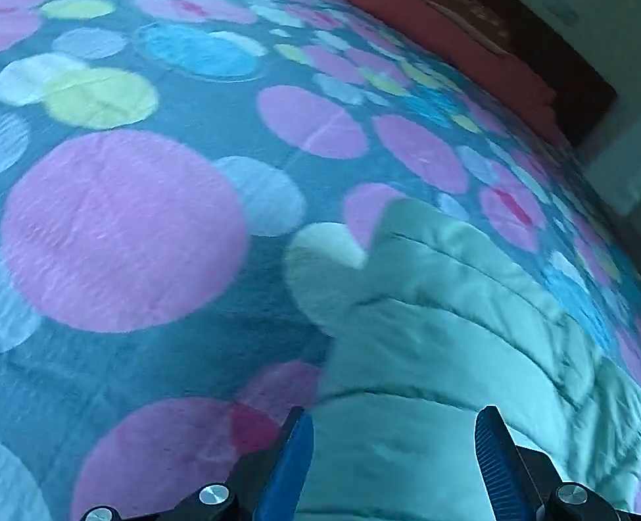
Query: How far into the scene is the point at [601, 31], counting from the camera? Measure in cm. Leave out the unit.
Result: 129.9
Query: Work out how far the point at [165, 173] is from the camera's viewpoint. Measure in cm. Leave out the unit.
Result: 27.5
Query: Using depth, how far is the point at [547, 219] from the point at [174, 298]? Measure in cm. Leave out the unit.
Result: 62.7
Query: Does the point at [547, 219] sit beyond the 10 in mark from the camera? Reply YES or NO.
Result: YES
